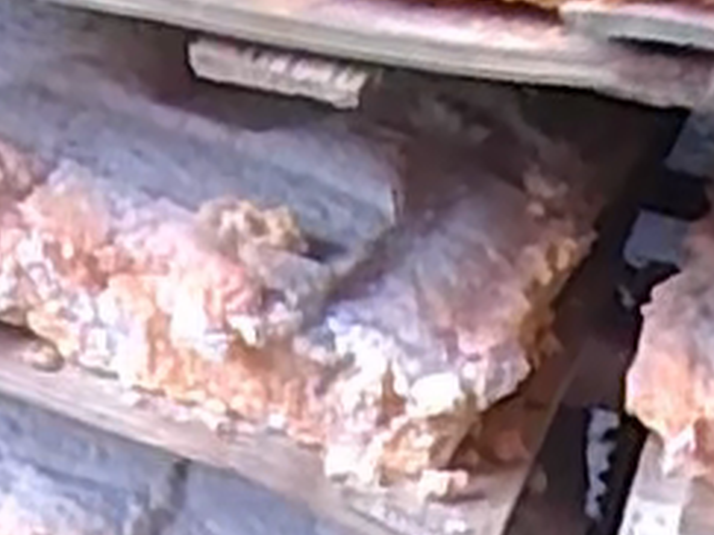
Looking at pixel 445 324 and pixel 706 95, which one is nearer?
pixel 706 95

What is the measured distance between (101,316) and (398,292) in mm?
52

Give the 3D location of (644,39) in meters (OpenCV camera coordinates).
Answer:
(0.039, -0.031, 0.229)

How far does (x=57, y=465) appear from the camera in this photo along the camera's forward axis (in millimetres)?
354

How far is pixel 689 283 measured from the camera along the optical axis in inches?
12.00

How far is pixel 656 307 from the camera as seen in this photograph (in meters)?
0.298

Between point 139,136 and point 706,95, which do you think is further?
point 139,136

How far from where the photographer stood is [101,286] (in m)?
0.274

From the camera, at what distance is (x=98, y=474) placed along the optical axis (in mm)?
354

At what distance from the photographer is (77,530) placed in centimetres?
33.5

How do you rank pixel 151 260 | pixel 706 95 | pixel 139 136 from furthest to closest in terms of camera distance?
pixel 139 136
pixel 151 260
pixel 706 95

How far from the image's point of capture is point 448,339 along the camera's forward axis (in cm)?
27.9

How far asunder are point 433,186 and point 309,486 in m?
0.078

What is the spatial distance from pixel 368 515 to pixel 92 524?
92 millimetres

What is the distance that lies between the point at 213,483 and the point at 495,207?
9.0cm

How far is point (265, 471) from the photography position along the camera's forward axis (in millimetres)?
273

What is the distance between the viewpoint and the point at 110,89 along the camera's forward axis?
0.317 metres

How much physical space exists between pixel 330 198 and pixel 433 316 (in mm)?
32

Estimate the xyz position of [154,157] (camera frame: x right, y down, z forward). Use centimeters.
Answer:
(-3.7, -2.0, 29.7)

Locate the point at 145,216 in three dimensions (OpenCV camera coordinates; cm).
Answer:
(-3.6, -0.9, 27.6)

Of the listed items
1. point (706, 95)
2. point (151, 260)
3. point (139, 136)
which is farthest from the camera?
point (139, 136)
